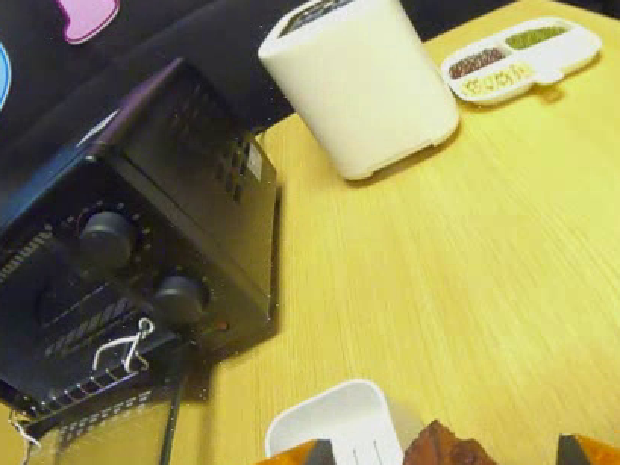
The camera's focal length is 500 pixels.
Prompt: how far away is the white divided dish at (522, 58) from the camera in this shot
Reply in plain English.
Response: Approximately 0.448 m.

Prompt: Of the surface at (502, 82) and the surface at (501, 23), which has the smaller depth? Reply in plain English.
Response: The closer one is the surface at (502, 82).

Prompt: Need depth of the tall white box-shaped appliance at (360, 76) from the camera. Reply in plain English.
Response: The depth is 0.377 m.

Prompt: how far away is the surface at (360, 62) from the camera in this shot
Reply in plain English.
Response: 0.369 m from the camera.

